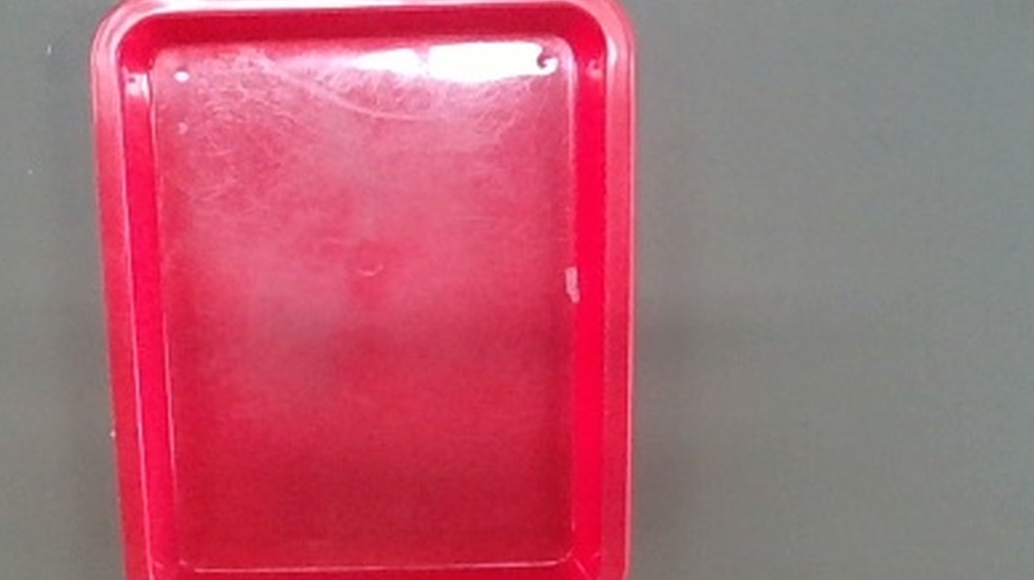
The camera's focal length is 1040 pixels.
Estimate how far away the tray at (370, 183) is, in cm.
52.6
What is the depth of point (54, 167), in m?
0.54
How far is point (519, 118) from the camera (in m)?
0.53
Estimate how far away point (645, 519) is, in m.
0.57
